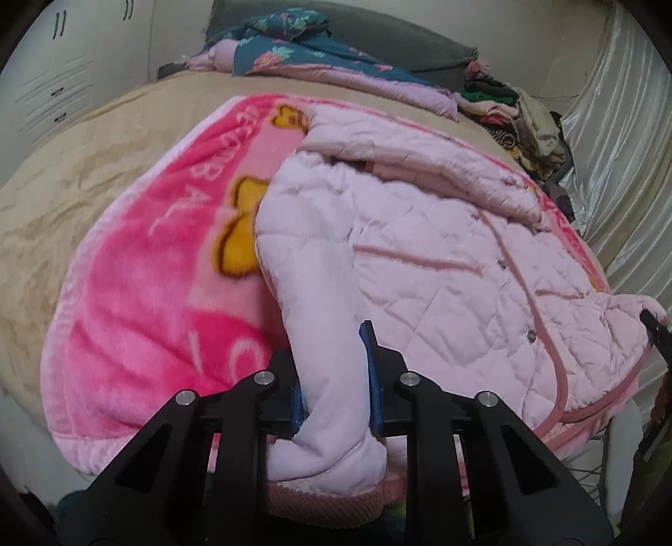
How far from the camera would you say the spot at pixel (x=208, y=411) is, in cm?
6.1
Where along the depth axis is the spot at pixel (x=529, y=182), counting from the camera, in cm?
71.1
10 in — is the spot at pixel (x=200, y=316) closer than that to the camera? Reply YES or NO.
YES.
